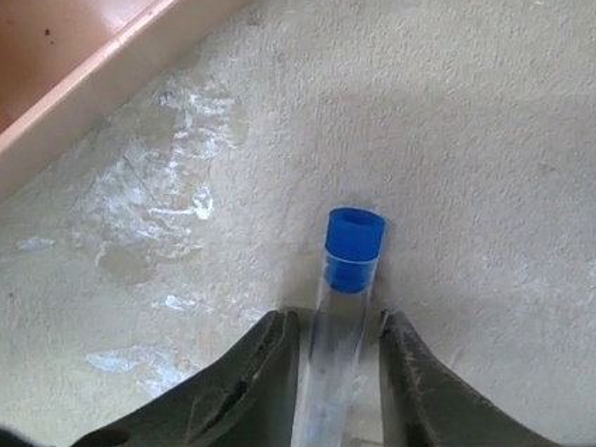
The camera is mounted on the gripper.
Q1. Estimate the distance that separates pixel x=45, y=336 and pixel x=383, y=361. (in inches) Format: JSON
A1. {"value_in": 3.5}

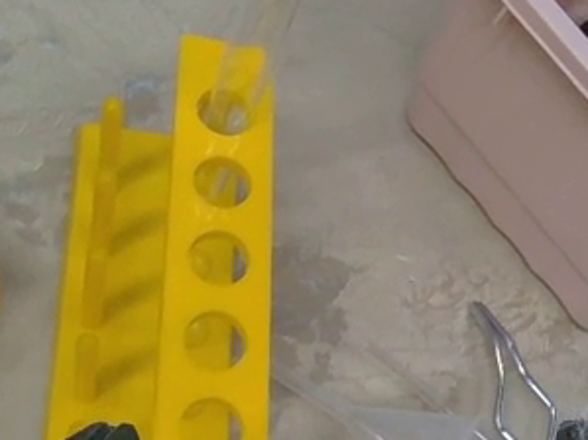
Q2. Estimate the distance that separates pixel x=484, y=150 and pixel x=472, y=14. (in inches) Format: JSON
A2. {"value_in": 3.0}

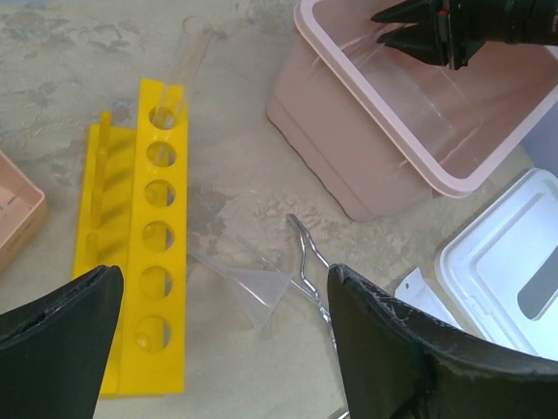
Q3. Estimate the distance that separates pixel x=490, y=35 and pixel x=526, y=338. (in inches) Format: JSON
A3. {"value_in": 12.8}

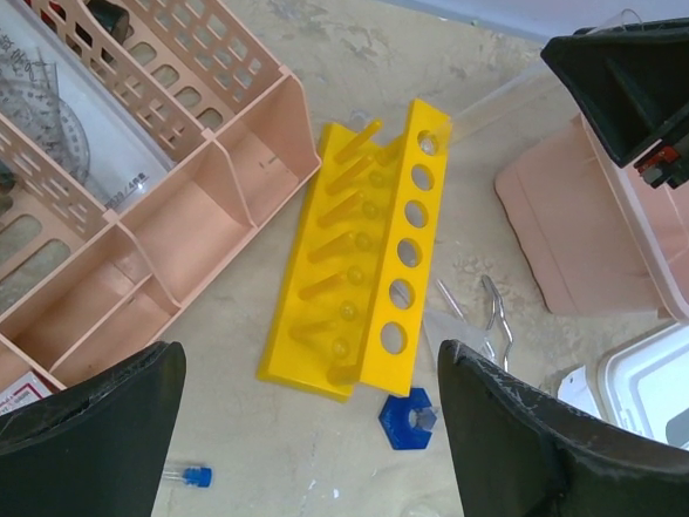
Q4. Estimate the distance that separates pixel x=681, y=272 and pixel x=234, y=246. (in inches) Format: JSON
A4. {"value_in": 18.9}

